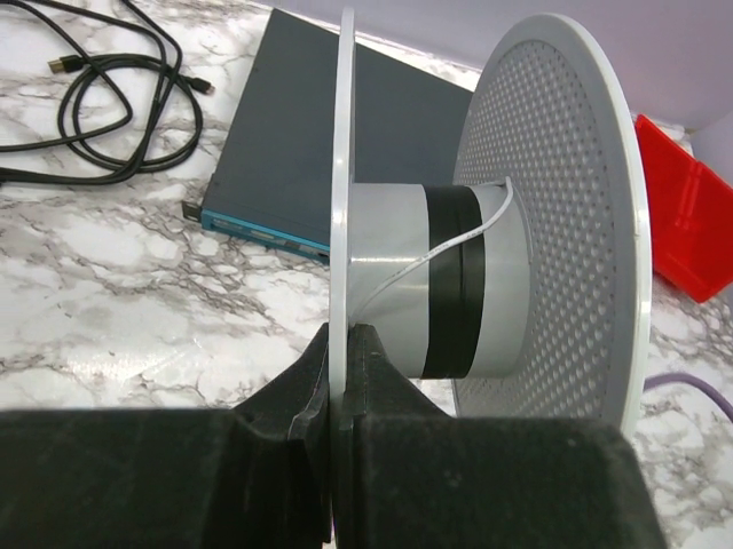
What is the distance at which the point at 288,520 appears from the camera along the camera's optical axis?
0.198 ft

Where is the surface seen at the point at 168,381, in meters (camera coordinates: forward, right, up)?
(0.433, -0.195, -0.099)

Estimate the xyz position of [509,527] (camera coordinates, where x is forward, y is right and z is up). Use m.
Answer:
(0.030, 0.009, -0.017)

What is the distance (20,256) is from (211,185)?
0.189 metres

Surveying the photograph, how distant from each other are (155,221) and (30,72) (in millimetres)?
207

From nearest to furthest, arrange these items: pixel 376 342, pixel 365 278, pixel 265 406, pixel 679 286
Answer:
pixel 265 406 < pixel 376 342 < pixel 365 278 < pixel 679 286

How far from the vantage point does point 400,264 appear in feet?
0.481

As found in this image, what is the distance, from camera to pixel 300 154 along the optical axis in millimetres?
501

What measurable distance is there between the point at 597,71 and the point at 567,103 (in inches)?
0.58

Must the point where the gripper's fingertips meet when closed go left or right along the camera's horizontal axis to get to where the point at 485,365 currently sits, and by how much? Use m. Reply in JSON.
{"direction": "right", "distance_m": 0.046}

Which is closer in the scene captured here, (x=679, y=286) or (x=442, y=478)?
(x=442, y=478)

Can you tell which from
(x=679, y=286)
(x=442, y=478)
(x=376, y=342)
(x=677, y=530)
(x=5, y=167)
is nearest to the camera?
(x=442, y=478)

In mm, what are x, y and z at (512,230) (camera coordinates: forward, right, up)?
(149, 47, 16)

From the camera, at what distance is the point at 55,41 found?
0.489 metres

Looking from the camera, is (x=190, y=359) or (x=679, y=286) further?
(x=679, y=286)

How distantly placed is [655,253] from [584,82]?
2.127ft

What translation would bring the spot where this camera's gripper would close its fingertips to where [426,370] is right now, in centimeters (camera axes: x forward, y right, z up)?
(1.2, 2.7, -1.4)

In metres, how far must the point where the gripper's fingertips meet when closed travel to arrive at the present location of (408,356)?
0.022

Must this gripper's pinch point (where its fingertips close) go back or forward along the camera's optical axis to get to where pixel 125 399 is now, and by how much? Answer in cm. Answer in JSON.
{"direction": "forward", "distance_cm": 26.8}

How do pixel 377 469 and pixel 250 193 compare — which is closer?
pixel 377 469

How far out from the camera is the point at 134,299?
44.4 centimetres

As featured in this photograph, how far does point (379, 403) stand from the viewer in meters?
0.083

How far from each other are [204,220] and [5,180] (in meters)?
0.189

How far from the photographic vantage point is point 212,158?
0.512 meters

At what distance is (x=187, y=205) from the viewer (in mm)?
451

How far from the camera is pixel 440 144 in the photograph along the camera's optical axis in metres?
0.572

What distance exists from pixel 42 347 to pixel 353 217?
0.398 metres
